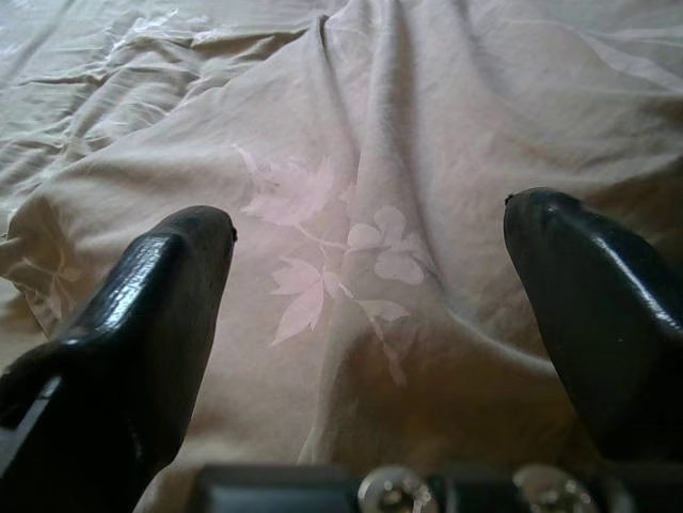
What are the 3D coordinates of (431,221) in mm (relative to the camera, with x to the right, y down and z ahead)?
(45, -17, 215)

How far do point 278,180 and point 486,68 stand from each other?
16.2 cm

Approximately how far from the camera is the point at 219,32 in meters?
0.619

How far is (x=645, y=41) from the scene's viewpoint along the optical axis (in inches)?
10.90

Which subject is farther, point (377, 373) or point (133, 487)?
point (377, 373)

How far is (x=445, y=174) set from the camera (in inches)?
9.41

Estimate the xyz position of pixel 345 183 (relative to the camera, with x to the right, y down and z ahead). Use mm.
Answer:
(2, -42, 245)

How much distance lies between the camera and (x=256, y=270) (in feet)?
0.749

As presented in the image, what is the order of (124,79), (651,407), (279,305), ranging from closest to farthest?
(651,407) → (279,305) → (124,79)

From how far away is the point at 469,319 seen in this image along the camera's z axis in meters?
0.175

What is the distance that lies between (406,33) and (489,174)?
0.171 meters

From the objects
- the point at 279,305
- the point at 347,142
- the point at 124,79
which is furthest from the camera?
the point at 124,79

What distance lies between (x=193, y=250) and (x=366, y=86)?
0.878ft

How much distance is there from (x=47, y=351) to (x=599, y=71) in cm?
31.9

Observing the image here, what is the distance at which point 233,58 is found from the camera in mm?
586

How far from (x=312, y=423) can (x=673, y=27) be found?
335 millimetres

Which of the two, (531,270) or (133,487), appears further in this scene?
(531,270)

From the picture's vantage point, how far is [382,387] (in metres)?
0.152

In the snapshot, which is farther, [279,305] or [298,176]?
[298,176]

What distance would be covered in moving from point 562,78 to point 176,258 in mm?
283

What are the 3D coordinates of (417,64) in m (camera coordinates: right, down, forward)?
(0.055, -0.139, 0.309)

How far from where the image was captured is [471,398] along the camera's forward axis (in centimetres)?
15.9

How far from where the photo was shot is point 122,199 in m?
0.299
